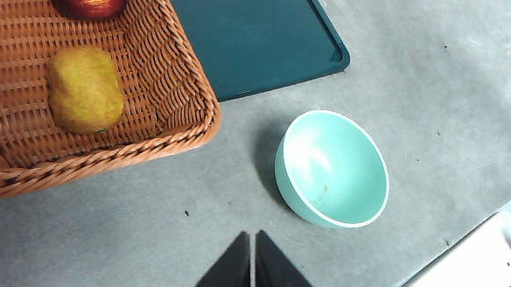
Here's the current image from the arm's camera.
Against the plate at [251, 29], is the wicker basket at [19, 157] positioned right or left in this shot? left
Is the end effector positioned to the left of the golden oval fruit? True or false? false
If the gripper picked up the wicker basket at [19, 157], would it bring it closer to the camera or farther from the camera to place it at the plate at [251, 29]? farther
